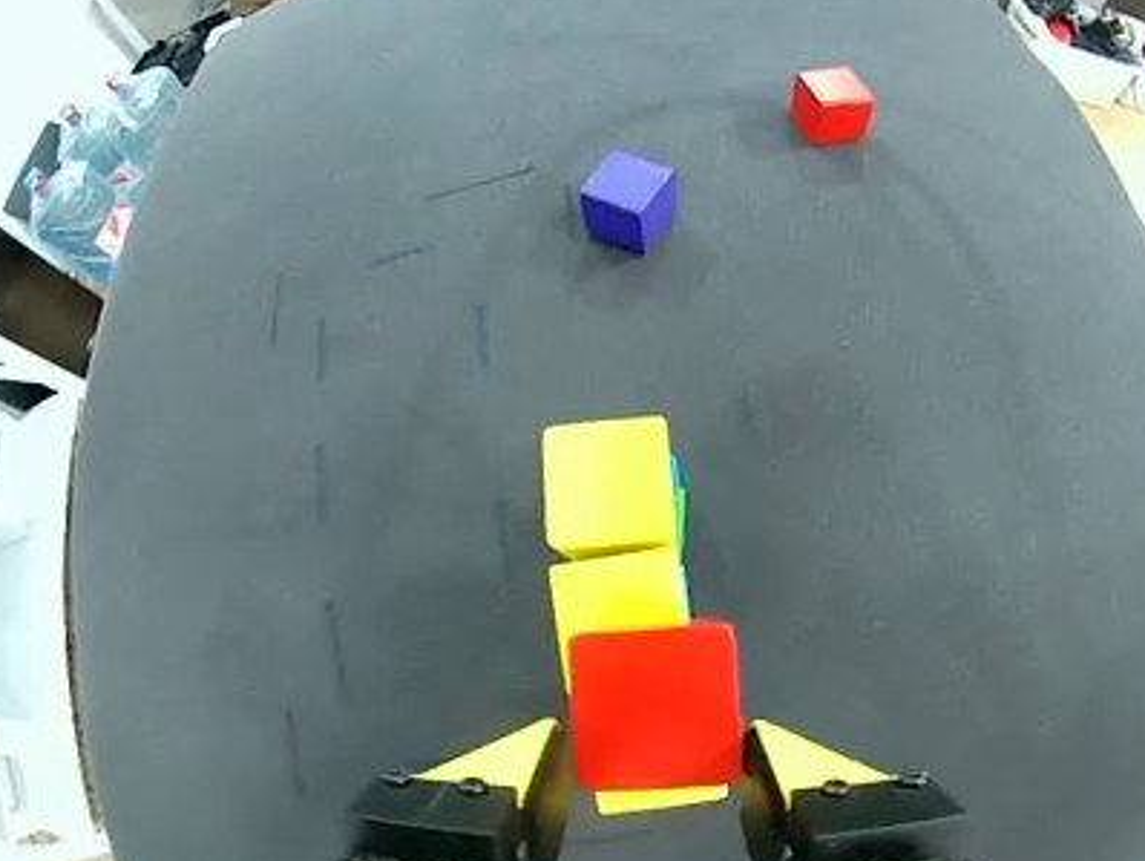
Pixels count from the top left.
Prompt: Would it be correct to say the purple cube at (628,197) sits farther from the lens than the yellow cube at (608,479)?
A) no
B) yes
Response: B

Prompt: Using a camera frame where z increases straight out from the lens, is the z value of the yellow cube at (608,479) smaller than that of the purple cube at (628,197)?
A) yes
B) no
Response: A

